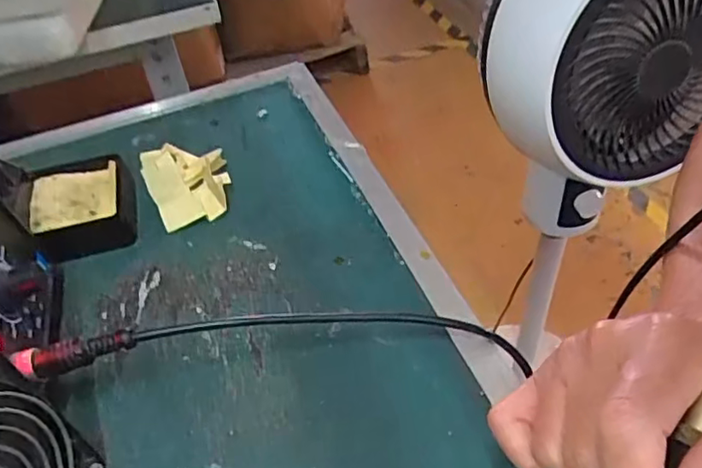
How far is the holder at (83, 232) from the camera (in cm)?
40.6
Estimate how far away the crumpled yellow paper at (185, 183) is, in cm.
42.1
